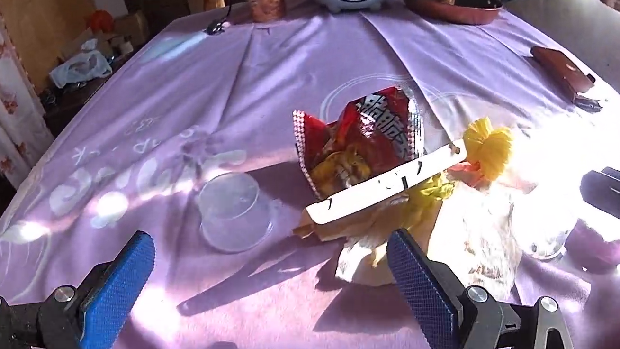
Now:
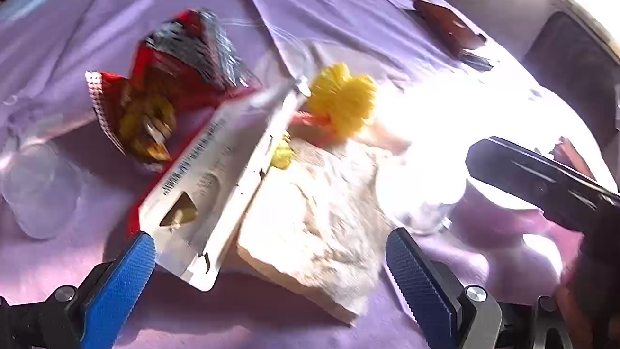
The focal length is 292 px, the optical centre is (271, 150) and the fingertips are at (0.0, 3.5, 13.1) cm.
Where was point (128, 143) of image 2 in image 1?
[319, 184]
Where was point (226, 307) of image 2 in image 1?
[400, 311]
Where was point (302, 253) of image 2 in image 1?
[464, 267]
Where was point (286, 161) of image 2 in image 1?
[449, 194]
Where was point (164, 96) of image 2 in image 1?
[361, 155]
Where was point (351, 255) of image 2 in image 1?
[494, 271]
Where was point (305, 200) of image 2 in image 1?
[465, 226]
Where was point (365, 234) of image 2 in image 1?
[504, 255]
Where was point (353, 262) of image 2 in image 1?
[495, 277]
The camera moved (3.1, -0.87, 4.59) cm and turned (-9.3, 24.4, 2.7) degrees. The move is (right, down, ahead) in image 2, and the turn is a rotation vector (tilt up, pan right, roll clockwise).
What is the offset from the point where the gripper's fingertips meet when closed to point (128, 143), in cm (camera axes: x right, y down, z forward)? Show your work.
In image 1: (319, 184)
Lens distortion: too large to triangulate
Estimated depth ≈ 15.3 cm
Right of the camera ≈ -8.2 cm
Down from the camera ≈ -0.4 cm
From the fingertips = (right, down, depth) − fingertips = (-8.2, -0.4, 15.3) − (0.0, 3.5, 13.1) = (-8.2, -3.9, 2.2) cm
Is that point where the fingertips would close? no
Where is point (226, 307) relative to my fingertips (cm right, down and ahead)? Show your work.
In image 1: (400, 311)
Lens distortion: too large to triangulate
Estimated depth ≈ 12.2 cm
Right of the camera ≈ -2.1 cm
Down from the camera ≈ 7.4 cm
From the fingertips = (right, down, depth) − fingertips = (-2.1, 7.4, 12.2) − (0.0, 3.5, 13.1) = (-2.1, 3.9, -0.9) cm
Is that point where the fingertips would close? no
